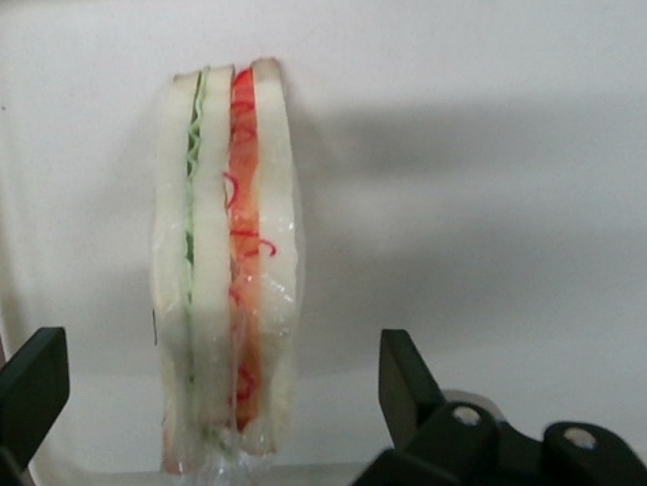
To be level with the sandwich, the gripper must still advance 6 millimetres.
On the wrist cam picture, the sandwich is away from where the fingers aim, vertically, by 19 millimetres up.
